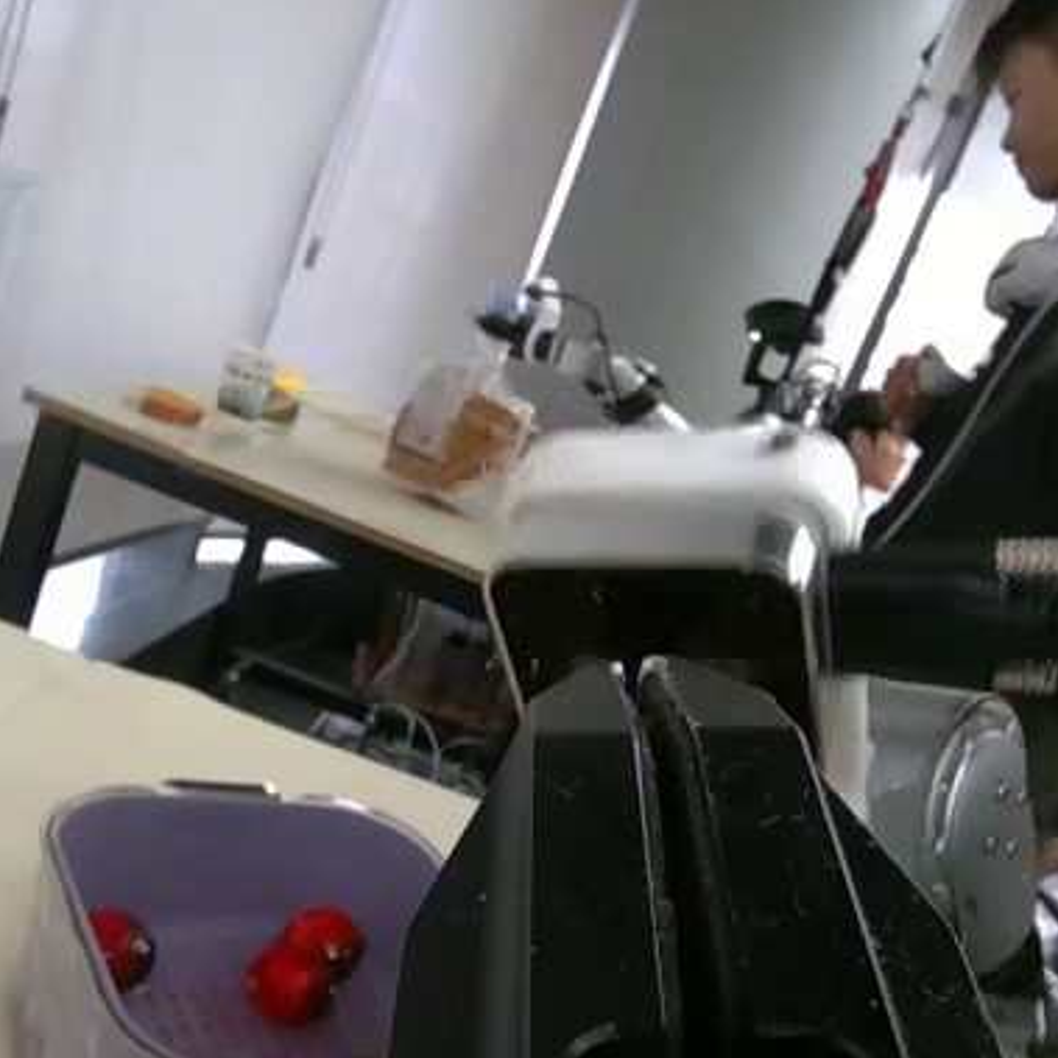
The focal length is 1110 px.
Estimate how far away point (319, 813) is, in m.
0.443
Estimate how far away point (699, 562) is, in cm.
13.7
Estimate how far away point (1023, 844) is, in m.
0.277
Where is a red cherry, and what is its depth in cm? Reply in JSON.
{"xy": [291, 989], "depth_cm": 39.6}
